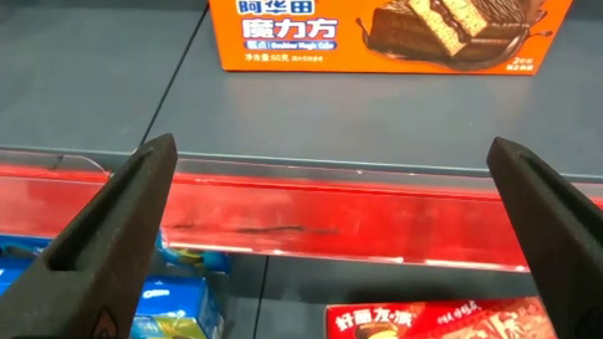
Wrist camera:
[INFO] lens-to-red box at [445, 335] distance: 45.3 cm
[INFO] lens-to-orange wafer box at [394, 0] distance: 21.1 cm
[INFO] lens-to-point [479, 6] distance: 20.9 cm
